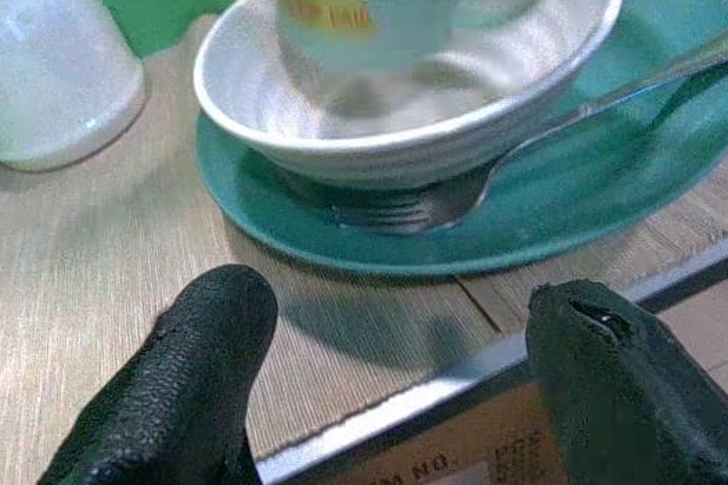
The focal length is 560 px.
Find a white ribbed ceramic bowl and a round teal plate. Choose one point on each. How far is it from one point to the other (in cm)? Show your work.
White ribbed ceramic bowl: at (510, 61), depth ≈ 22.3 cm
Round teal plate: at (633, 158), depth ≈ 20.1 cm
Offset in the image plane ≈ 5.7 cm
Depth offset = 22.3 - 20.1 = 2.2 cm
Distance = √(offset in the image plane² + depth offset²) = √(5.7² + 2.2²) = 6.1 cm
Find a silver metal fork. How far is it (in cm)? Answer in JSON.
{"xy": [443, 204], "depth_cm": 20.0}
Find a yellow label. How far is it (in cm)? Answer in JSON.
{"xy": [341, 14], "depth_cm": 20.0}
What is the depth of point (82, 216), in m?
0.28
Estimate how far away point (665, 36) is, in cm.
22.9
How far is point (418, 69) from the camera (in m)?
0.25
